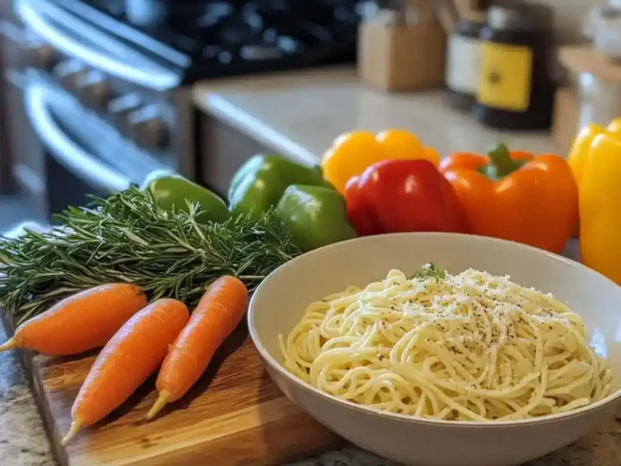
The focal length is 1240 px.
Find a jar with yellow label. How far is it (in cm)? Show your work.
Position in the image: (516, 69)
Endpoints: (514, 128), (518, 8)
Span in pixels = √((518 − 514)² + (128 − 8)²) = 120 px
Real span ≈ 11.7 cm
Depth = focal length × real span ÷ span in pixels = 1240 × 11.7 ÷ 120 = 120.9 cm
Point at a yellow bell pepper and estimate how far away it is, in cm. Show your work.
Position in the image: (371, 153)
Endpoints: (321, 164), (431, 147)
Span in pixels = √((431 − 321)² + (164 − 147)²) = 111 px
Real span ≈ 8.3 cm
Depth = focal length × real span ÷ span in pixels = 1240 × 8.3 ÷ 111 = 92.7 cm
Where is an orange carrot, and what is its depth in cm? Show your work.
Position in the image: (200, 339)
Endpoints: (149, 418), (238, 280)
Span in pixels = √((238 − 149)² + (418 − 280)²) = 164 px
Real span ≈ 9.1 cm
Depth = focal length × real span ÷ span in pixels = 1240 × 9.1 ÷ 164 = 68.8 cm
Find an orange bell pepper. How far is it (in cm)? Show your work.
Position in the image: (516, 196)
Endpoints: (439, 168), (576, 220)
Span in pixels = √((576 − 439)² + (220 − 168)²) = 147 px
Real span ≈ 10.0 cm
Depth = focal length × real span ÷ span in pixels = 1240 × 10.0 ÷ 147 = 84.4 cm
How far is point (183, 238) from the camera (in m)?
0.749
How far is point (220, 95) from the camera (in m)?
1.272
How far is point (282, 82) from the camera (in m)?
1.354
